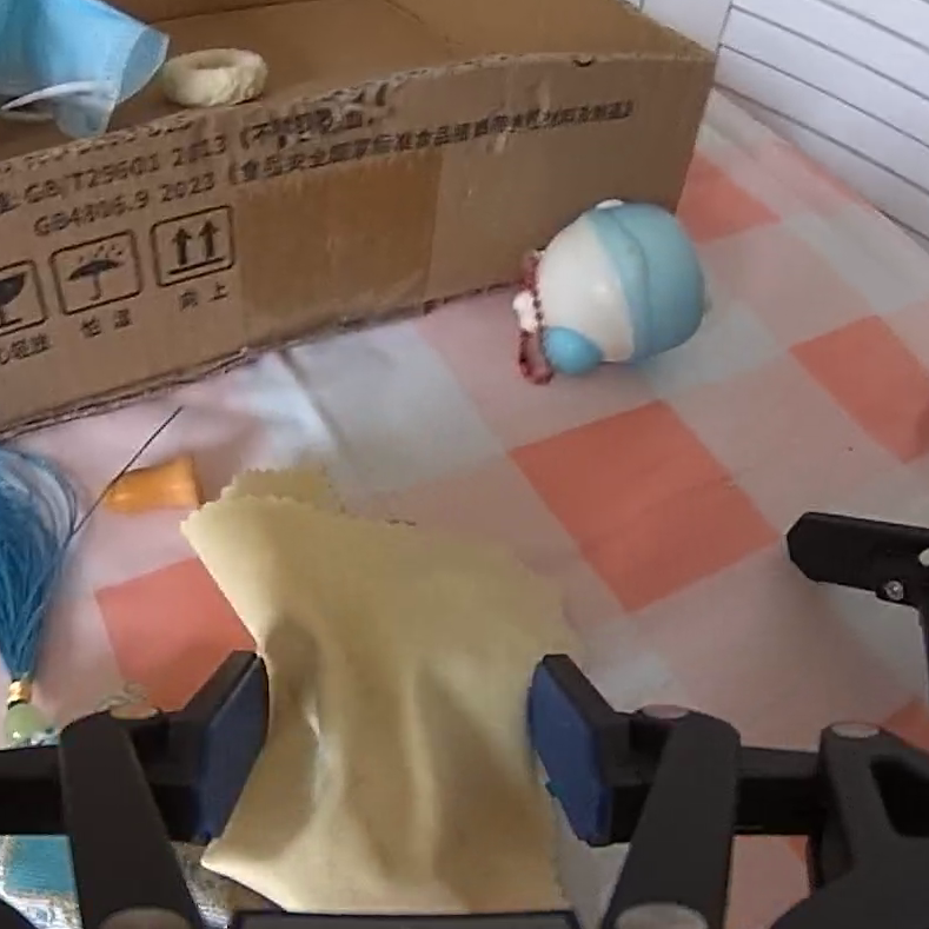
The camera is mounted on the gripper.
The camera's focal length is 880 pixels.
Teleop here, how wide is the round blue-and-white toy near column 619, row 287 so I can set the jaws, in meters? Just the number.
0.055
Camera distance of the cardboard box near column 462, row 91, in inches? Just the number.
8.0
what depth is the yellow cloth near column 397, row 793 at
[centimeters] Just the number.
13.1
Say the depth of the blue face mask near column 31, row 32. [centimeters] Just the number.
27.9
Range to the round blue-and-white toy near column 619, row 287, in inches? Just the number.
8.9
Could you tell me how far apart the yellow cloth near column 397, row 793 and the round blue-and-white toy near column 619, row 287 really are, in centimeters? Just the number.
14.9
